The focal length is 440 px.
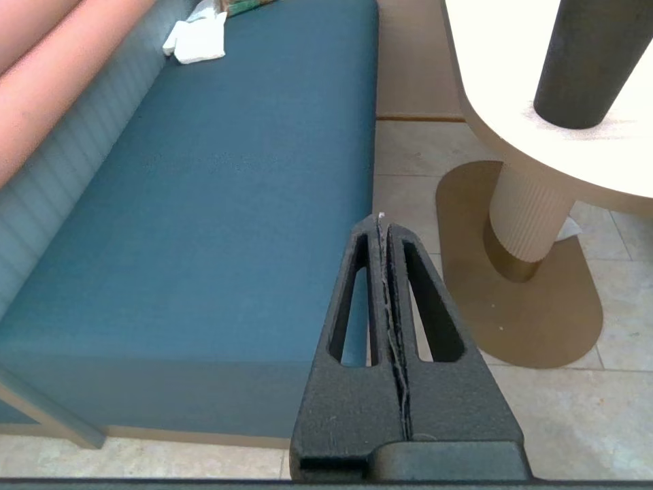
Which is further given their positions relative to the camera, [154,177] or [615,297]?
[615,297]

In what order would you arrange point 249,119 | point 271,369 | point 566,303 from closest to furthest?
point 271,369
point 249,119
point 566,303

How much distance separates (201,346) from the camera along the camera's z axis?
596mm

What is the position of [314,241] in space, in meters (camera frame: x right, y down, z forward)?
(-0.016, -0.006, 0.704)

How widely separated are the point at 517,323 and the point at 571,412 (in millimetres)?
244

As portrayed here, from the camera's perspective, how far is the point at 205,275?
674mm

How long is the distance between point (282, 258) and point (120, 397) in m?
0.358

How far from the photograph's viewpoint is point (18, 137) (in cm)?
61.2

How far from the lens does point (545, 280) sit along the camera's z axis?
1.250 metres

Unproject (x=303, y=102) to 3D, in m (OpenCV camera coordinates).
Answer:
(-0.047, -0.305, 0.961)

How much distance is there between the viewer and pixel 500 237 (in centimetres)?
119.6

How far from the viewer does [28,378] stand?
0.697 m

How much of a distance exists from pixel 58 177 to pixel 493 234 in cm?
104.0

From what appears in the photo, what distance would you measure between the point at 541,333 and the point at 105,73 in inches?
46.50

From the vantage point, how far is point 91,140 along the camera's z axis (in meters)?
0.857

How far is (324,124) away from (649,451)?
1.009 metres

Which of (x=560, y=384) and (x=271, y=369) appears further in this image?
(x=560, y=384)

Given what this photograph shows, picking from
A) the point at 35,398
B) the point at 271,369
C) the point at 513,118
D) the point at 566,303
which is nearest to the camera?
the point at 513,118

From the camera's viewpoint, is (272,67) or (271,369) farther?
(272,67)

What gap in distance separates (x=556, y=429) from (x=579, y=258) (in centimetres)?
52.7

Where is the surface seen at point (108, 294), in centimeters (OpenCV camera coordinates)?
(-31.7, 7.2, 66.2)

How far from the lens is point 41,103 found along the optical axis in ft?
2.130

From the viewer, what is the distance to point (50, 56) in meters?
0.675
